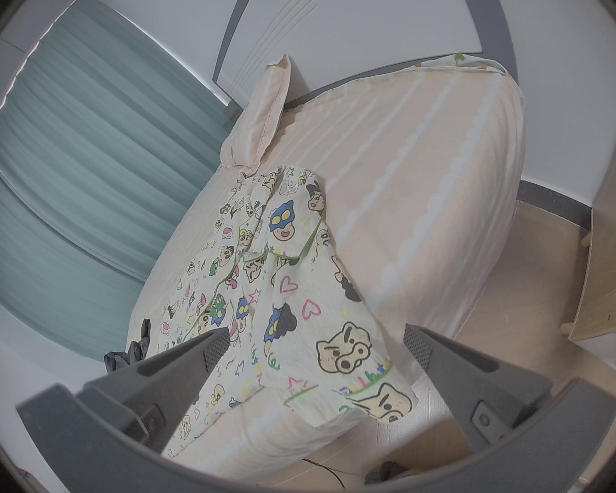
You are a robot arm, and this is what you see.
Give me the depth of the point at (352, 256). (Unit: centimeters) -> about 20.1 centimeters
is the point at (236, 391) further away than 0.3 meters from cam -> no
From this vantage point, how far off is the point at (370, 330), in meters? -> about 0.151 meters
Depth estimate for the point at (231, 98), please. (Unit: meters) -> about 1.022 meters
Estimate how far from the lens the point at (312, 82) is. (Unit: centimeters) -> about 51.8 centimeters
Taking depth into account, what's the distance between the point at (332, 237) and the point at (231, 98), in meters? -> about 1.399 meters
